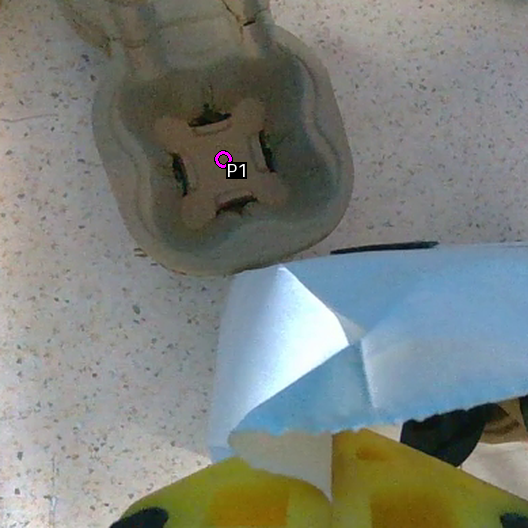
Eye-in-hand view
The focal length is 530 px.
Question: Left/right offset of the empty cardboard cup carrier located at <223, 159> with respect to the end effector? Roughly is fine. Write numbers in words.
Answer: left: six centimetres

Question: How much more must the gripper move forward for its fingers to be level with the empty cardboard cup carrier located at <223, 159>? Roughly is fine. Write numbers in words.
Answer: nineteen centimetres

